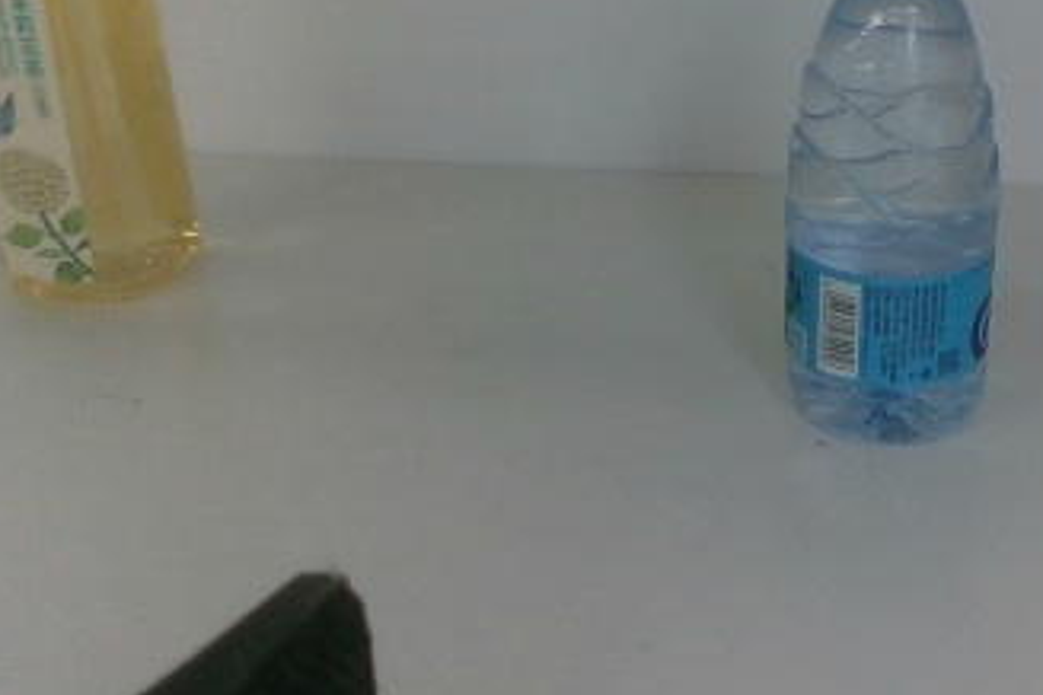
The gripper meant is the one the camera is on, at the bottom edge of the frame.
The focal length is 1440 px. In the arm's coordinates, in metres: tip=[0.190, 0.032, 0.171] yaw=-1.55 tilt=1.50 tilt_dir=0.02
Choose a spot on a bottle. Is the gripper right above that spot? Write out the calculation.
Bottle: pixel (894, 138)
Where the gripper would land: below the picture
Offset right in the picture ≈ 0.038 m
Offset up in the picture ≈ 0.293 m
Picture right, in the arm's axes = (cos(yaw), sin(yaw)) = (cos(-1.55), sin(-1.55)) = (0.021, -1.000)
Picture up, in the arm's axes = (-sin(yaw), cos(yaw)) = (1.000, 0.021)
Move = offset right * picture right + offset up * picture up = 0.038 * (0.021, -1.000) + 0.293 * (1.000, 0.021) = (0.294, -0.032) m
Target = tip + move = (0.190, 0.032) + (0.294, -0.032) = (0.484, 0.000) m
Length of the move = sqrt(0.294^2 + (-0.032)^2) = 0.296 m
Lined up (within 0.02 m)? 0.296 >= 0.02, so no
